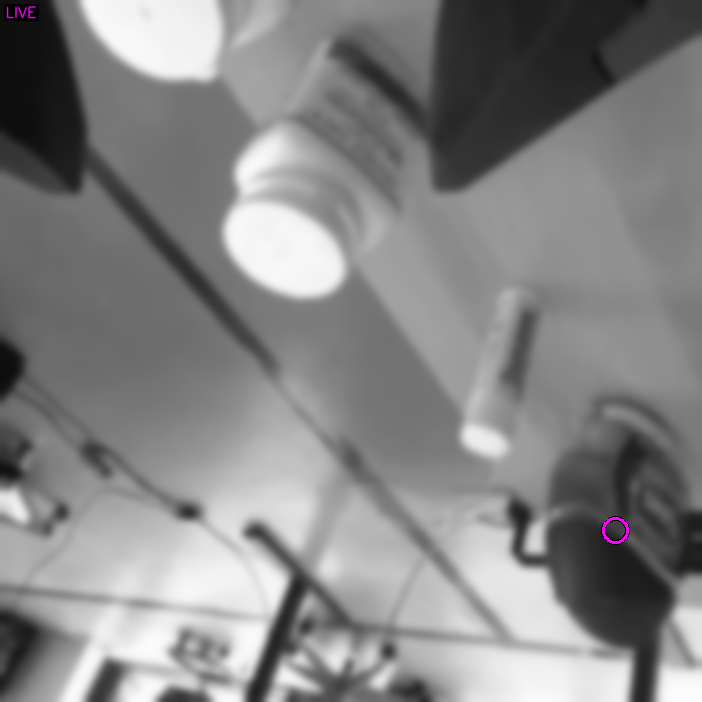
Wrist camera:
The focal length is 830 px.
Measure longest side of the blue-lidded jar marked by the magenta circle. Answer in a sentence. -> In the real world, the longest dimension of the blue-lidded jar marked by the magenta circle is about 3.9 inches.
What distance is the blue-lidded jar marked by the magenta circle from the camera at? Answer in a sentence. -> Measured from the camera, the blue-lidded jar marked by the magenta circle is 12.7 inches away.
